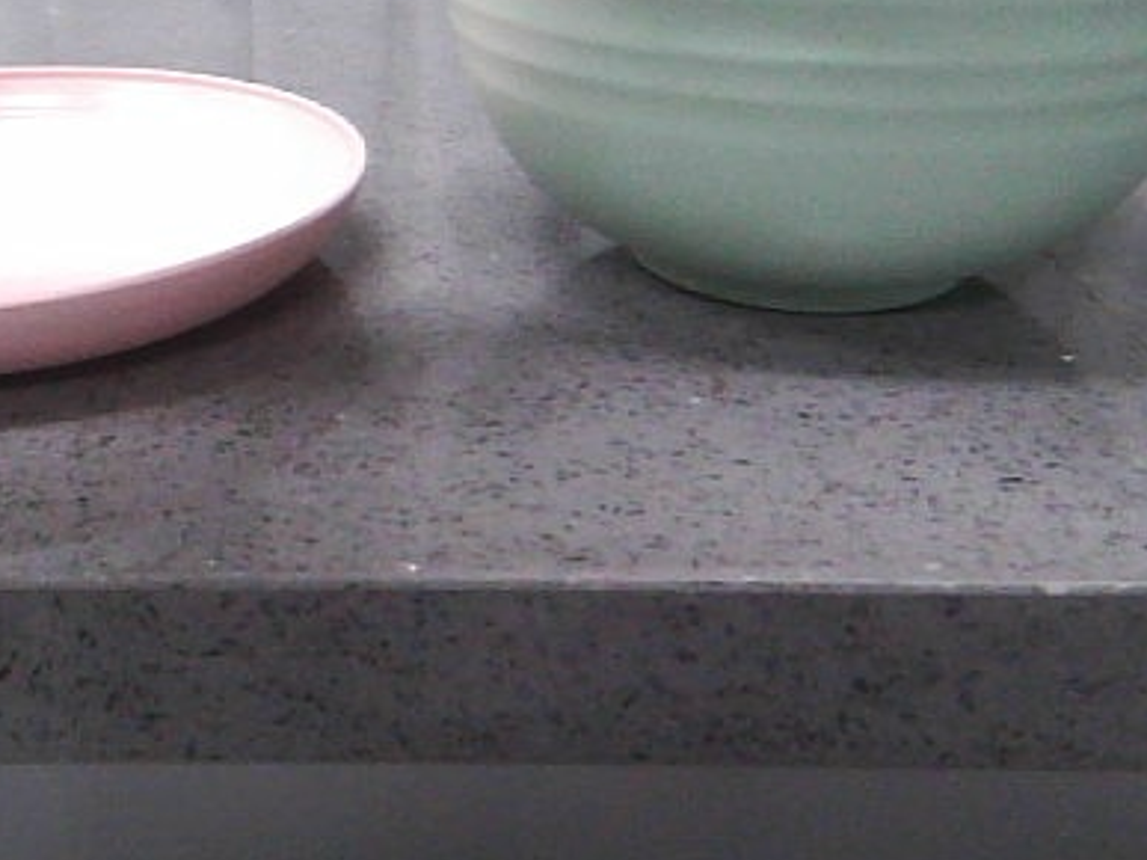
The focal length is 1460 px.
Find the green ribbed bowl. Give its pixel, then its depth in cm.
(783, 72), 28.1 cm
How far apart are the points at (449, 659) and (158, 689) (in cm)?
5.2
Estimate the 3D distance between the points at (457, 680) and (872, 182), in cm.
12.9
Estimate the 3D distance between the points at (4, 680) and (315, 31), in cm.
64.2
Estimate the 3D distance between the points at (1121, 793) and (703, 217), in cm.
14.3
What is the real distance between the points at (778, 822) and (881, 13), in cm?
16.0
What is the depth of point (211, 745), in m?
0.263
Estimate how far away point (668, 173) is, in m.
0.306
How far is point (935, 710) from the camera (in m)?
0.259
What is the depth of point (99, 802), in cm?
29.2
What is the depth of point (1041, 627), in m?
0.252
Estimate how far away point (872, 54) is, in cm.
27.6
